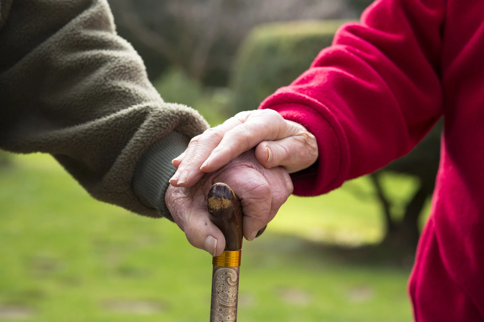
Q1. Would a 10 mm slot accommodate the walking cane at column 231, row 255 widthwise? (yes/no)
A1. no

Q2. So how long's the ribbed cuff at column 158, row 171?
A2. approx. 85 mm

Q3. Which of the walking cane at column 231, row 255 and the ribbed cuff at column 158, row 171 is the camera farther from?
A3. the ribbed cuff

